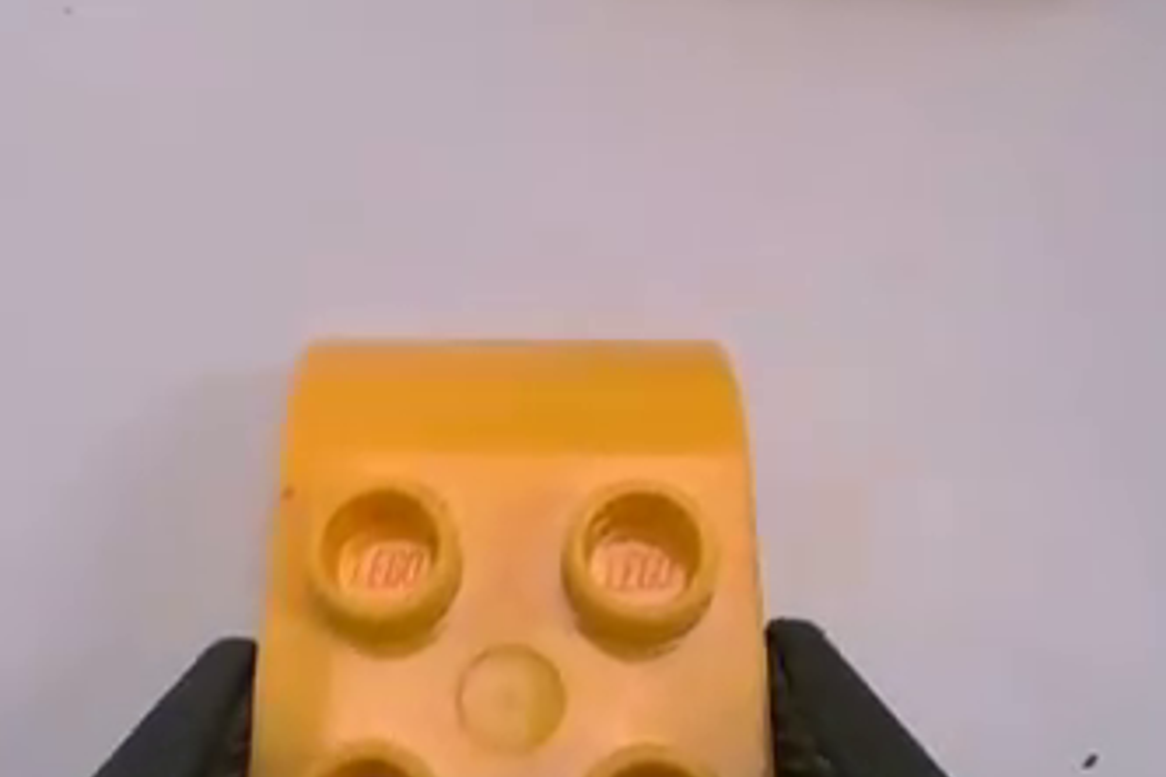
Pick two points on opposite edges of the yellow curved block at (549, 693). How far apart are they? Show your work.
Physical size ≈ 3.0 cm
Endpoints: (257, 693), (765, 693)
Size in the image = 765 - 257 = 508 px
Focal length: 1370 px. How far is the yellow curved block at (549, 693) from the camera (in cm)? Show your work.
Distance = focal length × physical size / size in the image = 1370 × 3.0 / 508 = 8.1 cm
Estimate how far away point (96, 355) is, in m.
0.121
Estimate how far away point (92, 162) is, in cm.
13.2
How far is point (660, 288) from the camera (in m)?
0.121
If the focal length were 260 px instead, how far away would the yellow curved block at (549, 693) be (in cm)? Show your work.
Distance = focal length × physical size / size in the image = 260 × 3.0 / 508 = 1.5 cm
